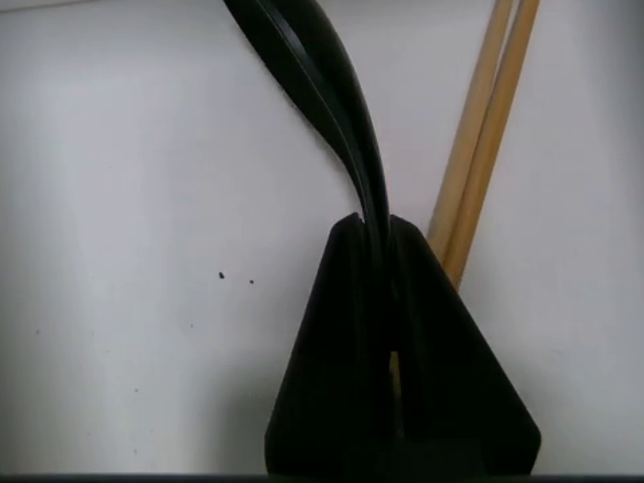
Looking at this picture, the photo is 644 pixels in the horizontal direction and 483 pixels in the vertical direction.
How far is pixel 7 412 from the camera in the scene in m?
0.14

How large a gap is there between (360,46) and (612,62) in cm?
8.6

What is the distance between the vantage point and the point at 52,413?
0.14m

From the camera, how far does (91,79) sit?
0.14 m

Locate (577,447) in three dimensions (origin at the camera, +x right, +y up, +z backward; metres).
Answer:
(0.084, -0.068, -0.137)

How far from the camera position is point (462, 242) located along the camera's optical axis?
0.14m

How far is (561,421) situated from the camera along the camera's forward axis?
138 mm

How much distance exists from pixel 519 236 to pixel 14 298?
16.3cm

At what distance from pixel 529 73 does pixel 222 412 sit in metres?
0.15

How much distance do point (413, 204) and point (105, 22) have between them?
11.5cm

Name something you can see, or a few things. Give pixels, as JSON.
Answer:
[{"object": "black utensil", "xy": [314, 81]}]

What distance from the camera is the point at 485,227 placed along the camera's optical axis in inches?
5.55

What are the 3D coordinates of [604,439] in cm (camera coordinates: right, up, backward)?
(9.3, -6.5, -13.7)

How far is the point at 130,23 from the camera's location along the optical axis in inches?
5.63

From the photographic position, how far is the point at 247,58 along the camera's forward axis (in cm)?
14.3
